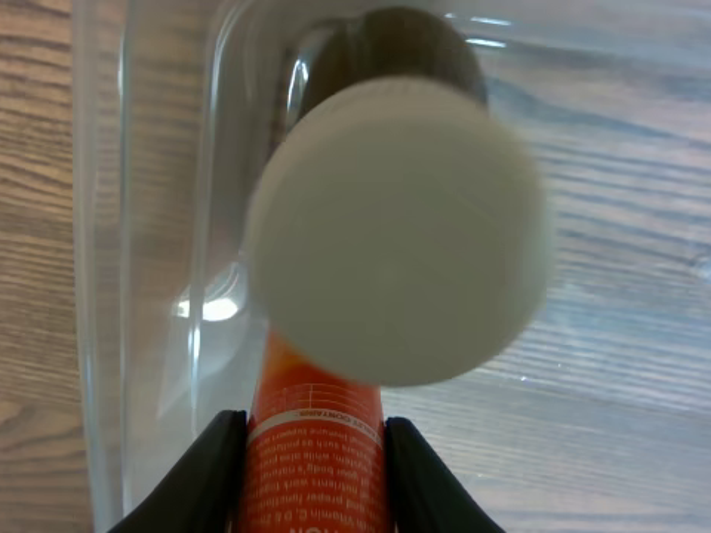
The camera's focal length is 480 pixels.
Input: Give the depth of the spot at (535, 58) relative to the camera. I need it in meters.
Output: Approximately 0.143 m
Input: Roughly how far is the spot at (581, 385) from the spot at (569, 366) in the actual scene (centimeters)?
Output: Approximately 1.0 cm
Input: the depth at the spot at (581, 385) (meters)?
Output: Approximately 0.189 m
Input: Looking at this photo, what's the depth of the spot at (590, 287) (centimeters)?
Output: Approximately 17.2 cm
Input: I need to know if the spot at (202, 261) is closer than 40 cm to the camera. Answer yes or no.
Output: Yes
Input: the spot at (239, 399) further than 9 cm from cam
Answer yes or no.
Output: Yes
